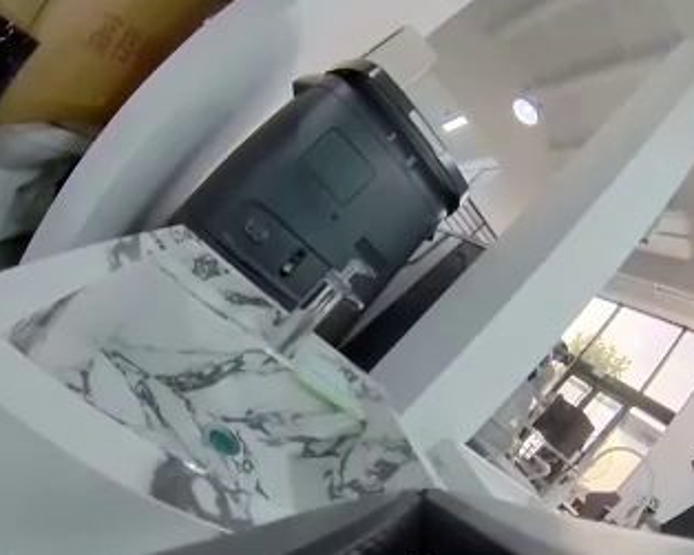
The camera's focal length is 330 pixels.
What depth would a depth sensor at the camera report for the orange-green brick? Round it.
There isn't an orange-green brick in this view.
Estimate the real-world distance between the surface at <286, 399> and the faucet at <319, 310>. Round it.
Measured in 3D, the distance from the surface at <286, 399> to the faucet at <319, 310> is 0.14 m.
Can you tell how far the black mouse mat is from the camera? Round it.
I can't tell, because I don't see any black mouse mat.
